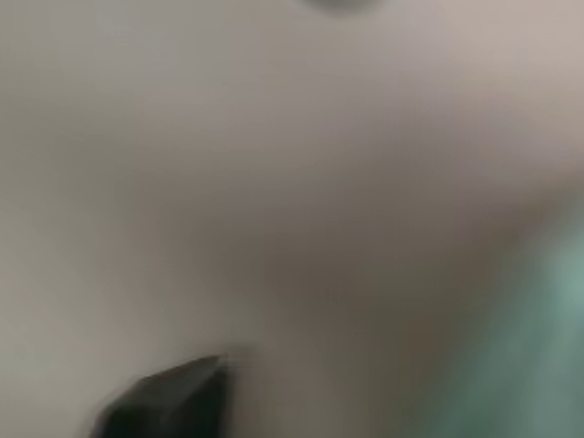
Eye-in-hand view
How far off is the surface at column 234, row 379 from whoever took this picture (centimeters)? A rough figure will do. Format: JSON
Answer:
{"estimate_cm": 11}
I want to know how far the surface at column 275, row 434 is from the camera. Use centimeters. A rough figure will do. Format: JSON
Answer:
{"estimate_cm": 10}
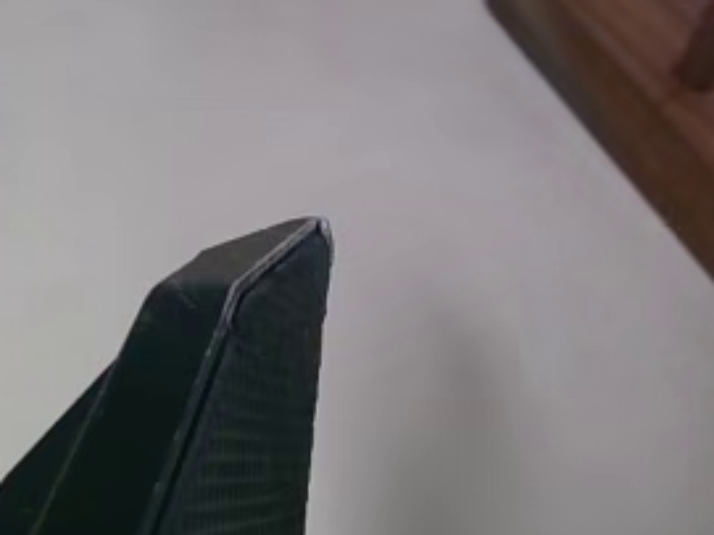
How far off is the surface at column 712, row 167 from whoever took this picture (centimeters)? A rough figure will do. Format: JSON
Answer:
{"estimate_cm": 17}
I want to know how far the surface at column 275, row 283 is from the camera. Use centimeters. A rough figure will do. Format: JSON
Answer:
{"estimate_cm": 9}
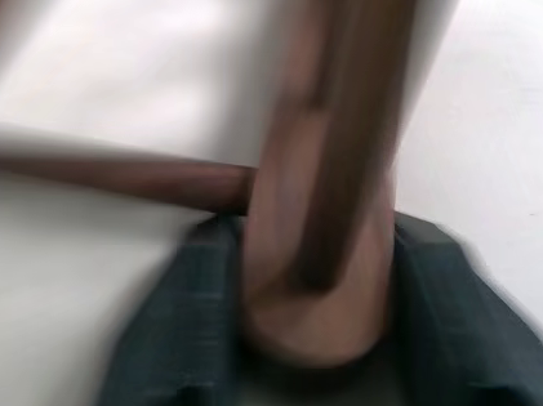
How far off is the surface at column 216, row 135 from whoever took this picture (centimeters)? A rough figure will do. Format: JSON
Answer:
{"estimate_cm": 11}
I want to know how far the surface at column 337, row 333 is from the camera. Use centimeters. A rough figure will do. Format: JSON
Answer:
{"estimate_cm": 7}
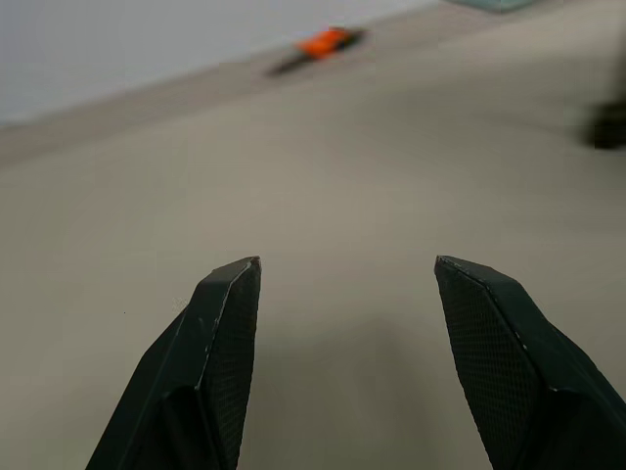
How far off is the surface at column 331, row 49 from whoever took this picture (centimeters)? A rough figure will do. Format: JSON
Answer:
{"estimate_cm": 48}
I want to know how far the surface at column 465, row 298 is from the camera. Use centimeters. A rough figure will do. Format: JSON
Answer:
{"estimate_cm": 9}
